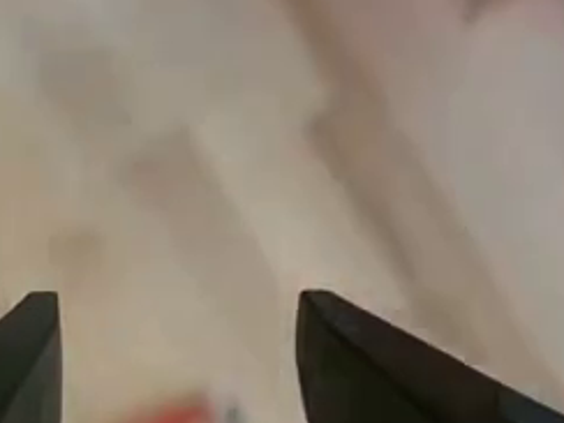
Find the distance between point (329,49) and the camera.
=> approximately 0.240 m
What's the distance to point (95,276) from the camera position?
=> approximately 0.252 m
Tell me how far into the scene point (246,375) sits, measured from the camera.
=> approximately 0.267 m
